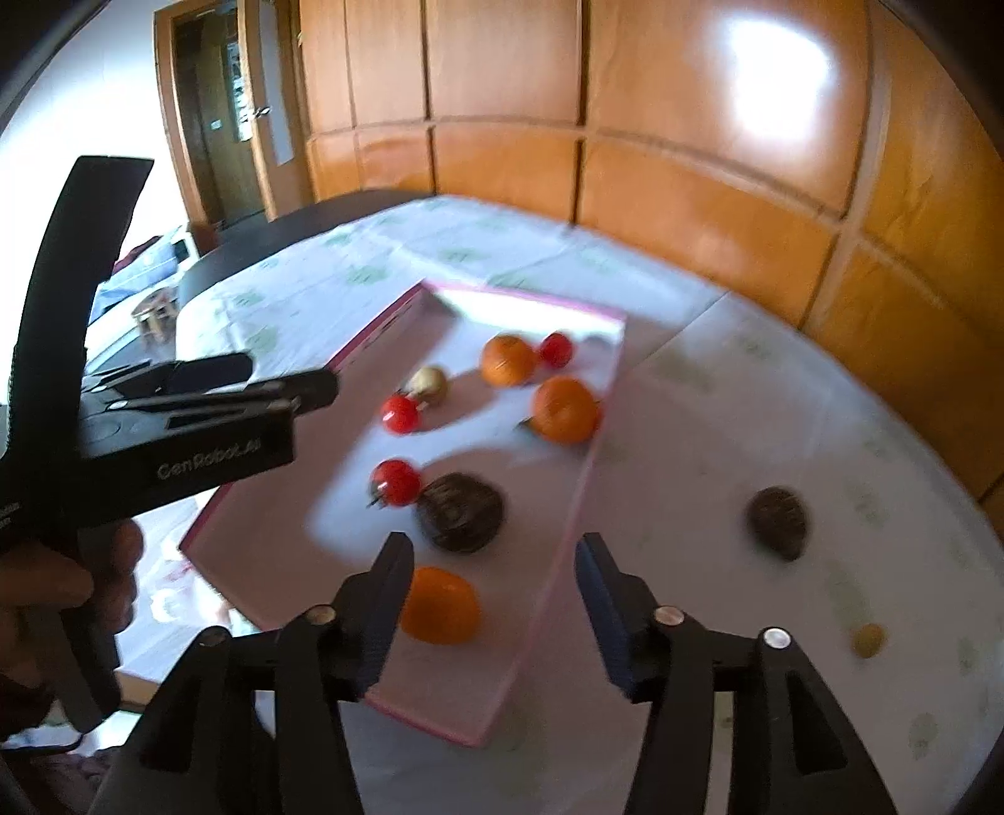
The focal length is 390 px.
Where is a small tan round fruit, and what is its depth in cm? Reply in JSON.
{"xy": [427, 386], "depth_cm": 24.7}
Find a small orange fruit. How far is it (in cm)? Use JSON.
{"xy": [507, 358], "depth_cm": 24.9}
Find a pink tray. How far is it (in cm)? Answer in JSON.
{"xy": [277, 538], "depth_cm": 19.4}
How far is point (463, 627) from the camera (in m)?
0.15
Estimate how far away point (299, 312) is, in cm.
36.8
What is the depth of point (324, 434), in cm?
24.6
